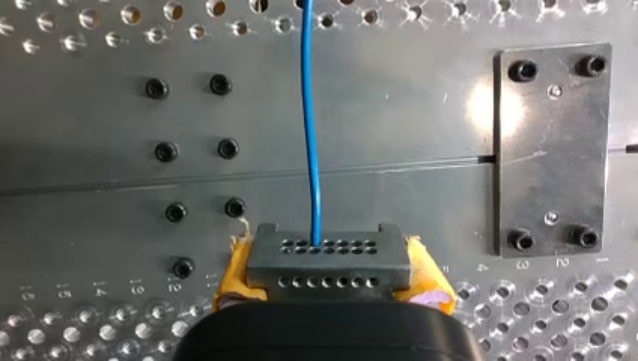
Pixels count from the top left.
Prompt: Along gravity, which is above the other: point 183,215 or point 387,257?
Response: Of point 183,215 and point 387,257, point 387,257 is higher.

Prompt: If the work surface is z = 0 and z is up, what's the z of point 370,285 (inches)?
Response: Point 370,285 is 4.6 in above the work surface.

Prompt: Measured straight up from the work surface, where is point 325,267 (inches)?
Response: Measured up from the work surface, point 325,267 is at 4.6 in.

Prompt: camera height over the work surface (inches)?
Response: The camera is 8.7 in above the work surface.

